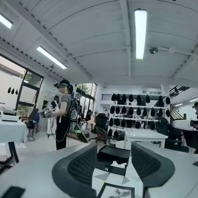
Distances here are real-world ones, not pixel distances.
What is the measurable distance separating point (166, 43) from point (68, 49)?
2804 mm

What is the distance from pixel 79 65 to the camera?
2.94 m

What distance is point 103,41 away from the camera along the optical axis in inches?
70.17

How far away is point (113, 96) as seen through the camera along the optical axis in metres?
2.50

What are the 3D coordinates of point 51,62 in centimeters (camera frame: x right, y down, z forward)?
(-211.3, -157.9, 298.2)

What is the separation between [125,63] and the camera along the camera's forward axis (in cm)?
241.9

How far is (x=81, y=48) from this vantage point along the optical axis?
2133mm

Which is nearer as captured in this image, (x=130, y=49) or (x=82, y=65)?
(x=130, y=49)

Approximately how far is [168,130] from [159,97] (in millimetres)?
1161

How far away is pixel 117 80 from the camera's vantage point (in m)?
3.29

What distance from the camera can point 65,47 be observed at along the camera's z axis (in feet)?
7.06

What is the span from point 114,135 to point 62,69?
3.68m

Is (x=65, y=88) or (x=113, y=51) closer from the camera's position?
(x=65, y=88)

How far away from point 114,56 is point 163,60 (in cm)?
157.7

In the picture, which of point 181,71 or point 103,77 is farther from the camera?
point 103,77

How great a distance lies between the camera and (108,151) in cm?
53.2

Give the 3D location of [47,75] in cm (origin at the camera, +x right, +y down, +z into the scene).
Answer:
(-270.9, -121.8, 366.6)
